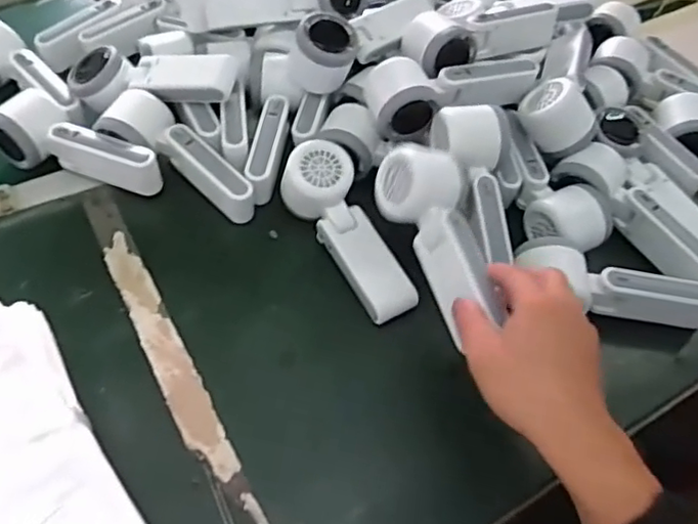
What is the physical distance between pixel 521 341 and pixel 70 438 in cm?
28.6

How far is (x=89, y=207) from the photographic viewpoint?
1.797ft

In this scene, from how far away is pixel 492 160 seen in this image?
1.708 feet

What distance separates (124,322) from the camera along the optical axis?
1.620 ft

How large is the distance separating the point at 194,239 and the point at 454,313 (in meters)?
0.24

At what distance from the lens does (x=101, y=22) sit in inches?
25.47

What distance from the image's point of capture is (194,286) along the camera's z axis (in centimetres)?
51.9

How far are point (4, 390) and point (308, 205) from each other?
0.858 ft

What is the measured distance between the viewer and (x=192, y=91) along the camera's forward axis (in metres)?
0.56

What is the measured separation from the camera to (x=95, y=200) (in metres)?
0.55

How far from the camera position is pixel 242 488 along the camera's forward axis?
431 millimetres

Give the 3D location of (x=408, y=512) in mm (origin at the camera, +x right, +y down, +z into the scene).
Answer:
(41, 170, 438)

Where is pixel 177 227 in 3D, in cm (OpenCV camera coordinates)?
(-15.2, -3.1, 55.0)

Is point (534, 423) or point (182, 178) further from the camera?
point (182, 178)

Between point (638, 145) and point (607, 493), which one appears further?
point (638, 145)

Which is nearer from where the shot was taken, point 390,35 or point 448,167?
point 448,167

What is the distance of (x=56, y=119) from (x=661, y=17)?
2.408 feet

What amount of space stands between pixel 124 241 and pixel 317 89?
22.7 cm

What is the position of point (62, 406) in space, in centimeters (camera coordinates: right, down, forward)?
(-18.6, 9.3, 41.0)

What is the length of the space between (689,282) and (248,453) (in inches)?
14.97

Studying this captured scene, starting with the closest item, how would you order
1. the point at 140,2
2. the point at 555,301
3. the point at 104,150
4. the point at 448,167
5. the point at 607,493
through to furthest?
the point at 607,493 < the point at 555,301 < the point at 448,167 < the point at 104,150 < the point at 140,2

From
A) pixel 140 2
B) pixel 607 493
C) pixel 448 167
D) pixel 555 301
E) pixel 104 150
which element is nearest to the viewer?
pixel 607 493

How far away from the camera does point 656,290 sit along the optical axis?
491 mm
